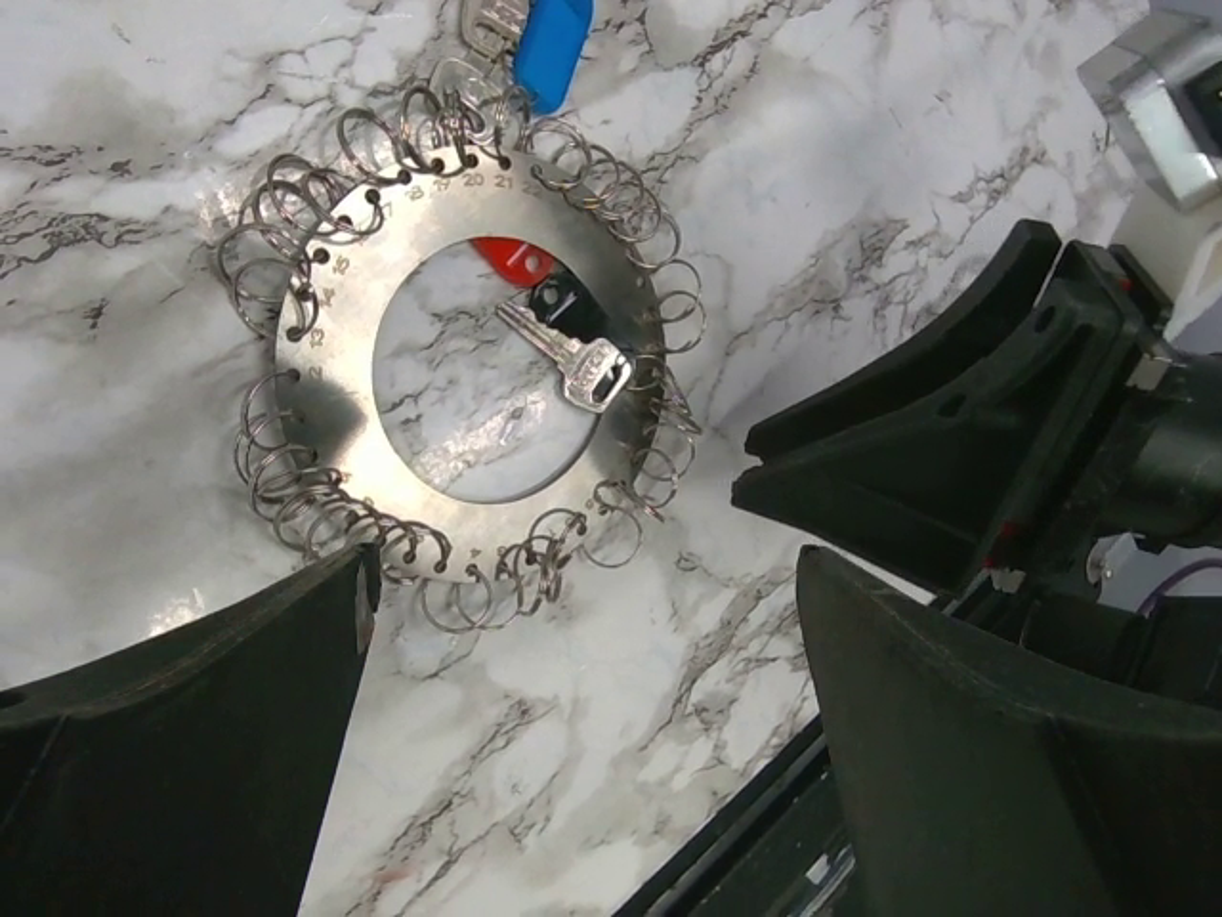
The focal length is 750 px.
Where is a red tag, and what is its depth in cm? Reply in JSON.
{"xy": [520, 262], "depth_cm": 24.6}
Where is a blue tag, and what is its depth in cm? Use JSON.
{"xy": [537, 75], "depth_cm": 23.6}
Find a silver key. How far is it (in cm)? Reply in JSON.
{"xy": [596, 371], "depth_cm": 26.6}
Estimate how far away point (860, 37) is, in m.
0.328
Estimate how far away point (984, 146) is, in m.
0.397
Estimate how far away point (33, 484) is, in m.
0.179
